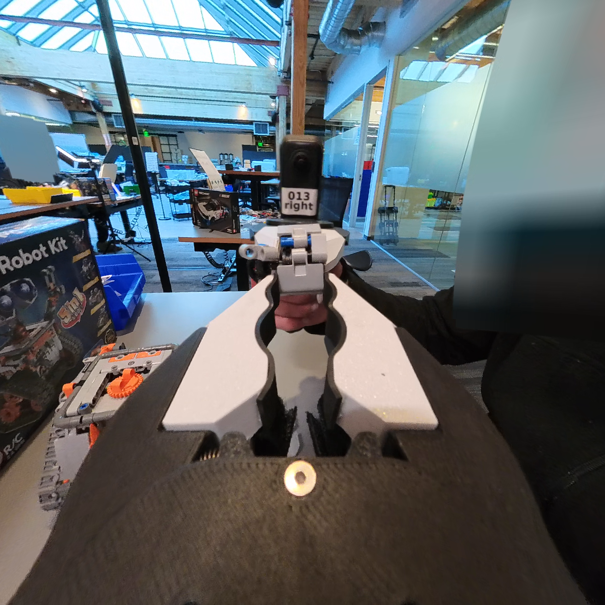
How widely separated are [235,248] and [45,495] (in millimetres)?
1598

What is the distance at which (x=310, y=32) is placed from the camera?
4.091 m

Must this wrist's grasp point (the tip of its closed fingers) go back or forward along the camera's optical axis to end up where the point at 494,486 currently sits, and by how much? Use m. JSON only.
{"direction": "back", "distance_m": 0.100}

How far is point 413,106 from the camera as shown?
123.42 inches

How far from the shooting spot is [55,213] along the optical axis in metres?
2.049

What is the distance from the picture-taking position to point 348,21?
3.702 meters

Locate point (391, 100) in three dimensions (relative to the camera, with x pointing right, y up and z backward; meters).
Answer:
(1.206, 2.744, -3.451)

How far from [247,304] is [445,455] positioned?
0.081 meters

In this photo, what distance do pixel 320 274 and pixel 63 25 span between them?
7604 millimetres

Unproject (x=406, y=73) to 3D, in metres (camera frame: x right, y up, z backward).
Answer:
(1.333, 2.943, -3.268)

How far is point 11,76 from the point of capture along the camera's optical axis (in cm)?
489.7

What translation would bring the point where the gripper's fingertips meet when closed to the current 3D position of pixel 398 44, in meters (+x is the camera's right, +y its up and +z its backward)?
(1.196, 3.186, -3.003)

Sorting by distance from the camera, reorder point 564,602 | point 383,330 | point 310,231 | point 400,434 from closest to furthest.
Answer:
point 564,602 < point 400,434 < point 383,330 < point 310,231

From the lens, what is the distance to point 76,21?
449.6cm

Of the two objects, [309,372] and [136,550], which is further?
[309,372]

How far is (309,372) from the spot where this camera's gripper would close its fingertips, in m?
0.310

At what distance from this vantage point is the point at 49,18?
4.460 meters

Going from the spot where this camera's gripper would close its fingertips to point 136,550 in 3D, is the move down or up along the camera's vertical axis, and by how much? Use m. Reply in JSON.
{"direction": "down", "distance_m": 0.055}

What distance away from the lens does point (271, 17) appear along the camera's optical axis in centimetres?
407.2

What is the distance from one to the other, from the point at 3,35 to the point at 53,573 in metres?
8.647

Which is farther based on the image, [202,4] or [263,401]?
[202,4]

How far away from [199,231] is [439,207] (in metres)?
3.303

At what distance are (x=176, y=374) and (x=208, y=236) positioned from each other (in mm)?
1737

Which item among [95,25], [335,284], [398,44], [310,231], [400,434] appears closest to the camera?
[400,434]

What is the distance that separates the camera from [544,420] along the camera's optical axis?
0.244m

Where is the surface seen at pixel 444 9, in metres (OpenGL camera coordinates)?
(1.335, 2.748, -2.381)

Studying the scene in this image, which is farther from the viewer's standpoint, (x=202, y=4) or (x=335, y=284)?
(x=202, y=4)
